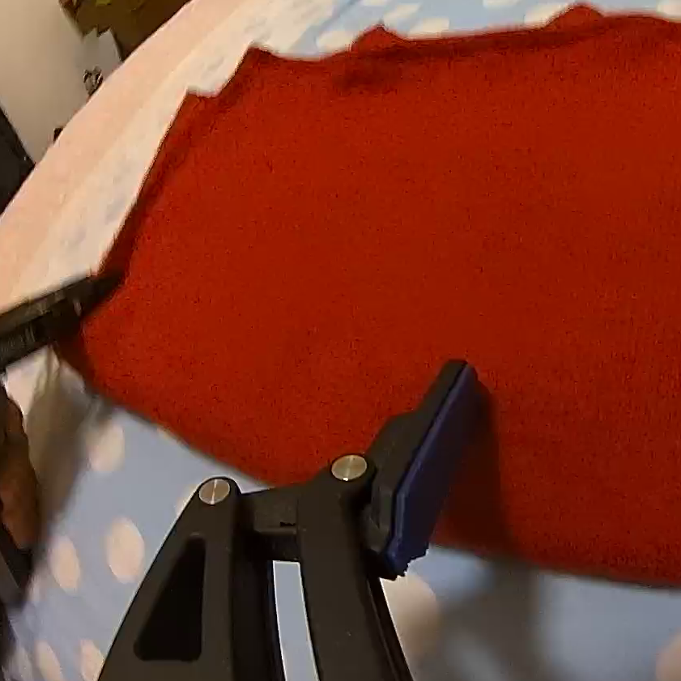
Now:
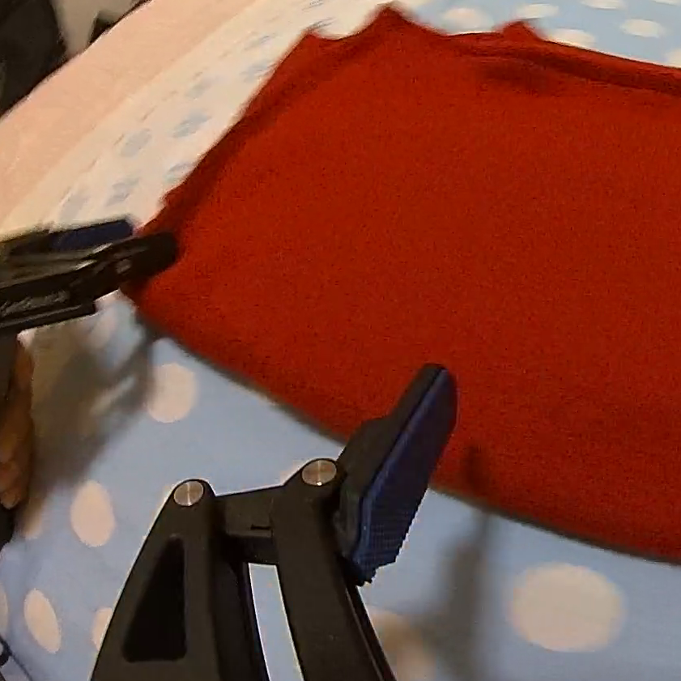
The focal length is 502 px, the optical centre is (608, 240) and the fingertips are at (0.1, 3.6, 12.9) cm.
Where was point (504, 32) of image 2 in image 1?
[360, 41]
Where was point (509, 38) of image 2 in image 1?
[363, 44]
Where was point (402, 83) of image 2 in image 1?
[274, 115]
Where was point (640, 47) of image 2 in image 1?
[499, 15]
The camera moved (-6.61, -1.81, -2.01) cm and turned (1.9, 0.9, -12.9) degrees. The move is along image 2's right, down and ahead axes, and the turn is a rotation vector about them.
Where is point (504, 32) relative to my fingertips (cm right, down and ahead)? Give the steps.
Match in image 1: (360, 41)
Lens distortion: too large to triangulate
Depth ≈ 30.4 cm
Right of the camera ≈ -6.9 cm
Down from the camera ≈ -13.6 cm
Offset = (right, down, depth) - fingertips = (-6.9, -13.6, 30.4) - (0.1, 3.6, 12.9) = (-7.0, -17.2, 17.5) cm
Would the fingertips close on that exact spot? no
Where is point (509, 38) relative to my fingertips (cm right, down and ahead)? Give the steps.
Match in image 1: (363, 44)
Lens distortion: too large to triangulate
Depth ≈ 30.0 cm
Right of the camera ≈ -6.4 cm
Down from the camera ≈ -13.0 cm
Offset = (right, down, depth) - fingertips = (-6.4, -13.0, 30.0) - (0.1, 3.6, 12.9) = (-6.5, -16.6, 17.1) cm
Would the fingertips close on that exact spot? no
